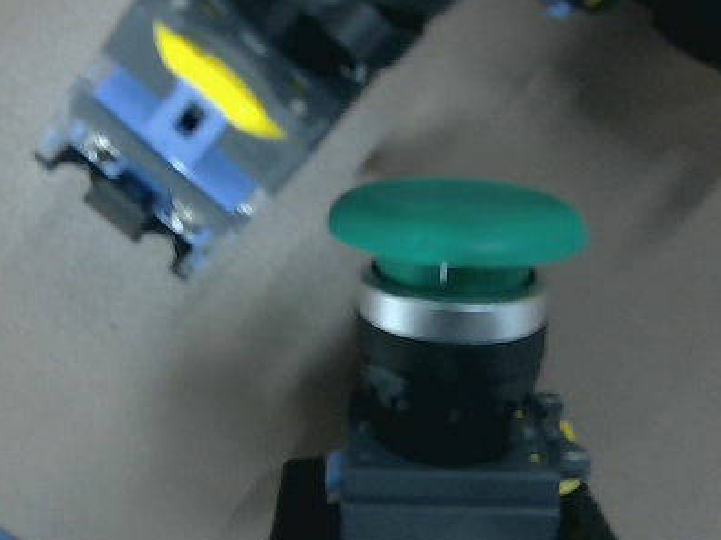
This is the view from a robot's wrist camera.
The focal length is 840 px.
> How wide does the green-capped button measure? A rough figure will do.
Approximately 0.02 m.
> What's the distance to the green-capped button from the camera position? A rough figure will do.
0.11 m from the camera.
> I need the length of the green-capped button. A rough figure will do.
around 0.04 m
